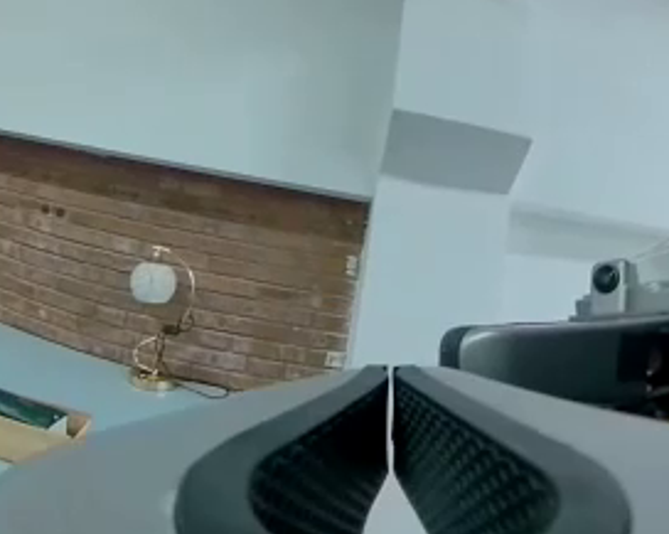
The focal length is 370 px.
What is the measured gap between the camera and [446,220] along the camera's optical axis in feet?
3.501

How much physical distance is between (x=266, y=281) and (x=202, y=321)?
0.254 m

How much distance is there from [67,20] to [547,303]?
2.124m

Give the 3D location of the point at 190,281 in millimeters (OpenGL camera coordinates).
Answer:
(-487, -58, -1262)

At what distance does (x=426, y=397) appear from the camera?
0.094 m

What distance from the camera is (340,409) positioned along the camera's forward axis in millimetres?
91

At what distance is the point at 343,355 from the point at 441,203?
1.987ft

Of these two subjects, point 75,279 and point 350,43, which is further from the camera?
point 75,279

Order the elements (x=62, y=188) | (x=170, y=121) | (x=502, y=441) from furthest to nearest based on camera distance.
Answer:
(x=62, y=188)
(x=170, y=121)
(x=502, y=441)

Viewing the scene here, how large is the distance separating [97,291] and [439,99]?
129.4 centimetres

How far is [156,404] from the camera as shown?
1017mm

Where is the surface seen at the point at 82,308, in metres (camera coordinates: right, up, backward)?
(-0.894, -0.174, -1.249)

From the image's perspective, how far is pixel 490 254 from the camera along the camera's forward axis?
1.064 m

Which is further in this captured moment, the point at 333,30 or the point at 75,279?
the point at 75,279

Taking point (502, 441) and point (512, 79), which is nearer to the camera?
point (502, 441)

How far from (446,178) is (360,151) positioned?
288 mm

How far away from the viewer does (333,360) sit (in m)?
1.273

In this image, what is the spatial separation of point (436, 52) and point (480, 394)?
1.065 metres

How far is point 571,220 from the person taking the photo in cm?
117.4

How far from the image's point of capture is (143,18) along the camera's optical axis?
3.679ft

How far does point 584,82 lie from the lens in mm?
1141

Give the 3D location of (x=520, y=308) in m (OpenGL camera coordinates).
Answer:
(0.647, -0.167, -1.223)

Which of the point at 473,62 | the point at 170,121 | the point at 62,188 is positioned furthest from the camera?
the point at 62,188
